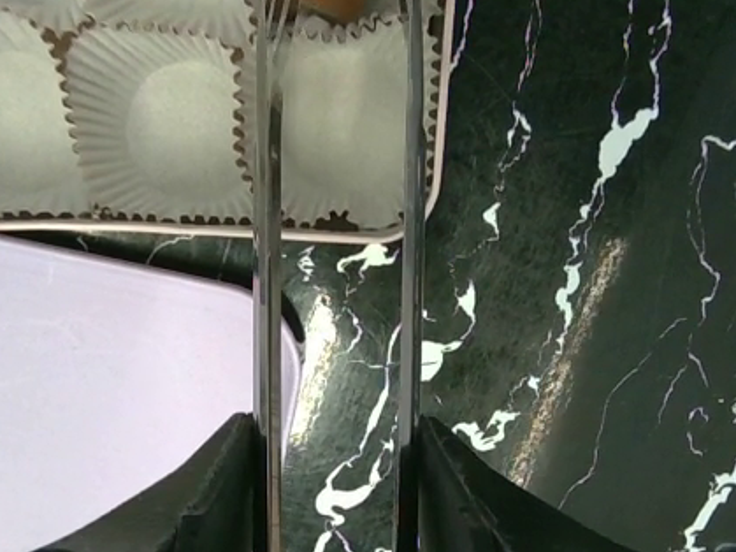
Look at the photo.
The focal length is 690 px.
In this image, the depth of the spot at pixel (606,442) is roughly 29.1 centimeters.
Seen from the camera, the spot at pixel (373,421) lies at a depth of 28.6 centimeters.
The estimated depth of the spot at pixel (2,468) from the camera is 28.5 centimeters.
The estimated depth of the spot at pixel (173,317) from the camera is 27.0 centimeters.
